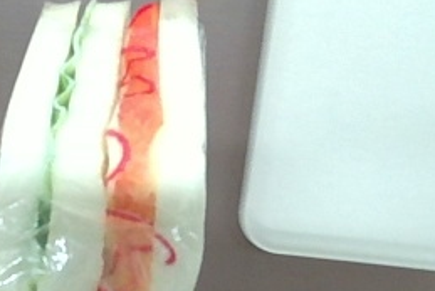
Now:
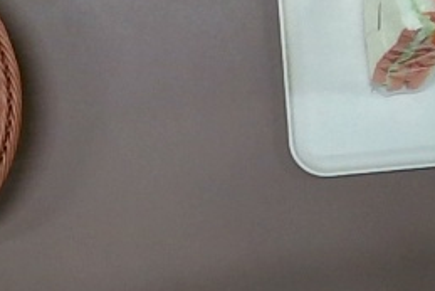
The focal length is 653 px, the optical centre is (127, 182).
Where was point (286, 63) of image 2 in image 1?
[257, 122]
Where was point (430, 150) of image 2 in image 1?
[381, 246]
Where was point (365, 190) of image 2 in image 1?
[307, 274]
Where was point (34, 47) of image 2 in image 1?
out of view
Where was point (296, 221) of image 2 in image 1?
out of view
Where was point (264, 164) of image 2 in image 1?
[209, 225]
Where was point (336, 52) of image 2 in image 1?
[311, 124]
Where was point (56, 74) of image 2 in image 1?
out of view
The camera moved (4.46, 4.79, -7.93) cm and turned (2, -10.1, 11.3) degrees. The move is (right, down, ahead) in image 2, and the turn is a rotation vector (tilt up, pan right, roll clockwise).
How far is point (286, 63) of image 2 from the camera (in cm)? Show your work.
Match in image 1: (257, 122)
Lens distortion: small
With the camera's turn undone = (257, 122) rotated by (-2, 10.1, -11.3) degrees = (368, 105)
Parallax in x = 368 - 286 = 82 px
Pixels from centre = 368 - 127 = 241 px
Depth = (focal length * move right - pixels from centre * move ahead) / parallax = (653 * 4.46 - 241 * (-7.93)) / 82 = (2912.38 - (-1911.13)) / 82 = 4823.51 / 82 = 58.8 cm
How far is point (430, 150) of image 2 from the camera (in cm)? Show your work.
Match in image 1: (381, 246)
Lens distortion: small
With the camera's turn undone = (381, 246) rotated by (-2, 10.1, -11.3) degrees = (536, 208)
Parallax in x = 536 - 430 = 106 px
Pixels from centre = 536 - 127 = 409 px
Depth = (focal length * move right - pixels from centre * move ahead) / parallax = (653 * 4.46 - 409 * (-7.93)) / 106 = (2912.38 - (-3243.37)) / 106 = 6155.75 / 106 = 58.1 cm
